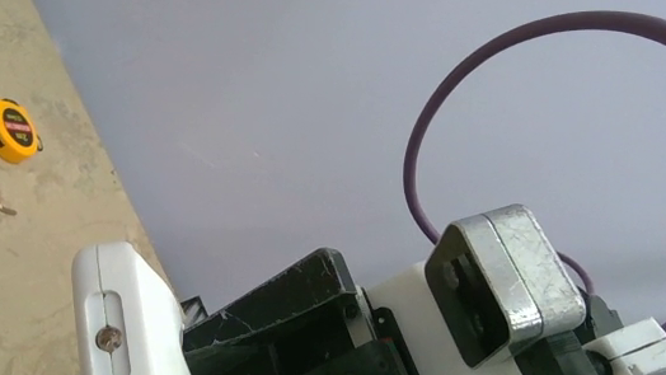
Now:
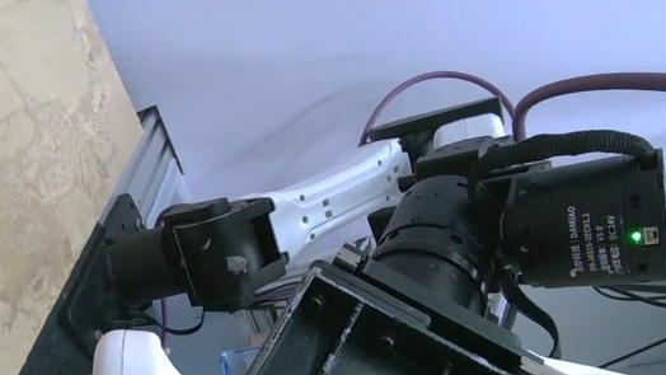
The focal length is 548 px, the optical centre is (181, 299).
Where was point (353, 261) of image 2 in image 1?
moved
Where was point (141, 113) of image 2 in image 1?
[186, 302]
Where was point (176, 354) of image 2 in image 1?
out of view
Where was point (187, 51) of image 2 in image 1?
[221, 253]
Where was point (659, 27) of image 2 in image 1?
[631, 222]
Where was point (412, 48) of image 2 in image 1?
[411, 245]
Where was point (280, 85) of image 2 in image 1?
hidden
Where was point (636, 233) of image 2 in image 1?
moved
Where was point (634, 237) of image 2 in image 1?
moved
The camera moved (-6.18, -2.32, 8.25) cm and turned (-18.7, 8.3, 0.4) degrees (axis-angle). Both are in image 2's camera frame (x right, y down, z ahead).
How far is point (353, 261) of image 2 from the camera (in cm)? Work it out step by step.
Same point in image 1: it moved, so can't triangulate
Depth by eye ≈ 21.3 cm
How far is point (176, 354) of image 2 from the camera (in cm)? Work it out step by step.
Same point in image 1: out of view, so can't triangulate
Depth by eye ≈ 60.6 cm
